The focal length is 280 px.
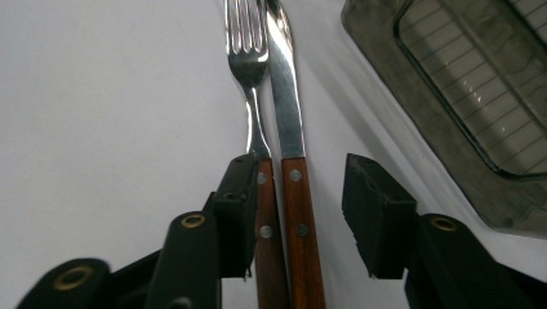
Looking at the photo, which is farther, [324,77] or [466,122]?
[324,77]

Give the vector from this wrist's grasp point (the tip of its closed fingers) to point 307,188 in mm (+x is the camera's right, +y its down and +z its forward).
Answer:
(9, 11, 30)

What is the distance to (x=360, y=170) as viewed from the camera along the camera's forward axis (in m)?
0.09

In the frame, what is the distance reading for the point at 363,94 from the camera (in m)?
0.16

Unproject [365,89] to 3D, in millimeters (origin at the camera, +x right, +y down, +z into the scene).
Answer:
(53, -37, 160)

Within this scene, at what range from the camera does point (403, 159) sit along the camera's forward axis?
6.04 inches

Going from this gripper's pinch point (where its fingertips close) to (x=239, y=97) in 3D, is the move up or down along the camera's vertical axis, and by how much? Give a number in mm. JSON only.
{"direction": "up", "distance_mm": 39}

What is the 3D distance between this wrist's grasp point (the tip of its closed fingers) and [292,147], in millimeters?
39

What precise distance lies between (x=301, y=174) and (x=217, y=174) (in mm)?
45

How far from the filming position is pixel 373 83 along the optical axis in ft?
0.53

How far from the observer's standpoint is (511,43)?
88 mm

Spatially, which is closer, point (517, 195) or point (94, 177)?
point (517, 195)

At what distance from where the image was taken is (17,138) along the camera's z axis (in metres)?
0.16

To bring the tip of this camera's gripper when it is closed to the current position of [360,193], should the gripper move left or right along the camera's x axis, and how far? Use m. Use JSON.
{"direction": "right", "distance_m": 0.018}

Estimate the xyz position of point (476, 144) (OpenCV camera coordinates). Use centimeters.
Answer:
(9.0, -0.4, 12.3)

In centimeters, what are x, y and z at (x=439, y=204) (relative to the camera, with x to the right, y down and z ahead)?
(8.8, 2.7, 14.9)

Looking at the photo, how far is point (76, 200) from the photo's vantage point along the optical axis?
0.497 ft

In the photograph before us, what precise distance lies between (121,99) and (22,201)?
0.08 m

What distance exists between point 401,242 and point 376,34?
11.0 cm

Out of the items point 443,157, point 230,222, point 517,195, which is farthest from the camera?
point 443,157

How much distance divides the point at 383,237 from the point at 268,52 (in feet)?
0.41

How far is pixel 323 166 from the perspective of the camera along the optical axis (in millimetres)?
153

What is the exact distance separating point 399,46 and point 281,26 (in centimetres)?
6.9

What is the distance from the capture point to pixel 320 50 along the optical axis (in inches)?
6.49

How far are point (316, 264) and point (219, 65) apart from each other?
121 millimetres

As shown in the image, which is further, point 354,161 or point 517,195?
point 517,195

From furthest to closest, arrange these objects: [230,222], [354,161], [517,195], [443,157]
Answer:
1. [443,157]
2. [517,195]
3. [354,161]
4. [230,222]
